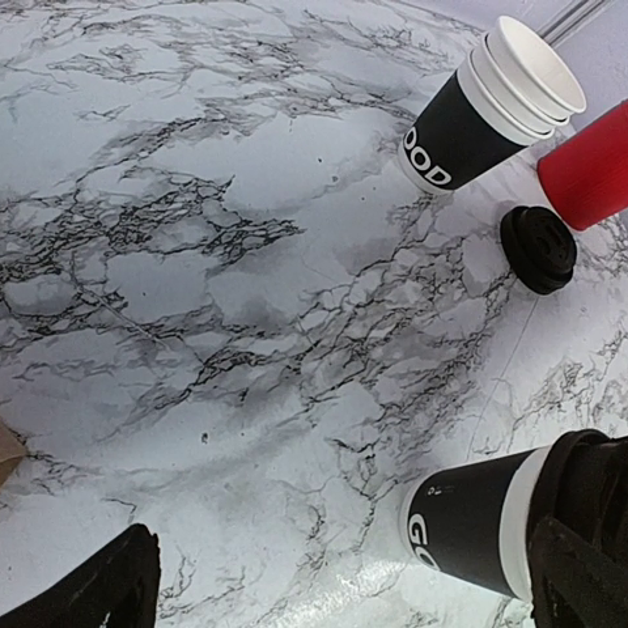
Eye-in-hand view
Distance from the claw tips to the top cup near (556, 101) is estimated at 27.5 cm.
The straight-line distance between the gripper tips and the round black lid is 34.8 cm.
